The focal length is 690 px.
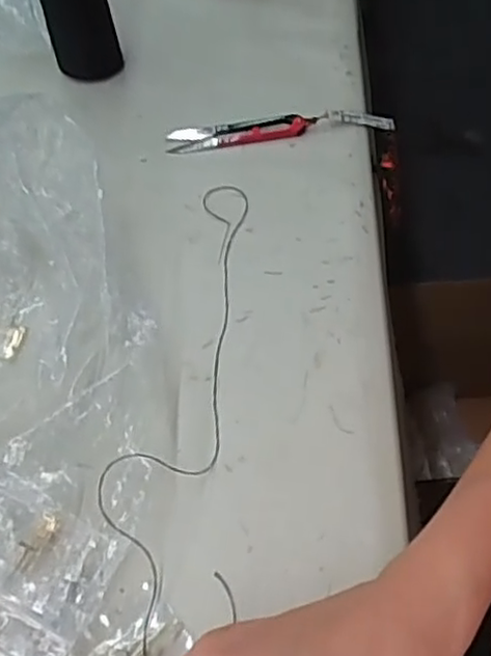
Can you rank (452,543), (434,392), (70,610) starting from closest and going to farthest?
1. (452,543)
2. (70,610)
3. (434,392)

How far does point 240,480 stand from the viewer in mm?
366

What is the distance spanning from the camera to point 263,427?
0.383 m

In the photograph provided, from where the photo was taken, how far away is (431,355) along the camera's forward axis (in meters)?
1.125

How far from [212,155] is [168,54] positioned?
13.6 centimetres

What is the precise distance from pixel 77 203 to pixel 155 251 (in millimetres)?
63

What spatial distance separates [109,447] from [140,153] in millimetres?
256

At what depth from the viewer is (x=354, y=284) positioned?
43.1cm

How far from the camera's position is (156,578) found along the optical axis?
33.8 cm

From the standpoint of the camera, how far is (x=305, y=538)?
344 mm

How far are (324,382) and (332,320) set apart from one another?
0.044 metres

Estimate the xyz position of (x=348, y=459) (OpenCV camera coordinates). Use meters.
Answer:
(0.055, 0.070, 0.365)

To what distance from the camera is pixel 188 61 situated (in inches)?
22.90

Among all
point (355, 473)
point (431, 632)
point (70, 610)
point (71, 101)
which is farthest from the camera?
point (71, 101)

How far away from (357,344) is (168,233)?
150 millimetres

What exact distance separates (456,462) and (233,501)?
2.727 ft

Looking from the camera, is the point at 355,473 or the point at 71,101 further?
the point at 71,101

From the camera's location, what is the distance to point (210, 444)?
37.9 centimetres

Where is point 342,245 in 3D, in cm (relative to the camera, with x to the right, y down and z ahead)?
(6.5, -5.5, 45.4)

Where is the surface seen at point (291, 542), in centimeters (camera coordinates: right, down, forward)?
(2.3, 10.7, 34.4)

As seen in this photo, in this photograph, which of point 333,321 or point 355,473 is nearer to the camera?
point 355,473

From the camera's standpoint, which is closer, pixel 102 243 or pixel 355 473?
pixel 355 473

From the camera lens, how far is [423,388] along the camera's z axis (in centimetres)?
118.6
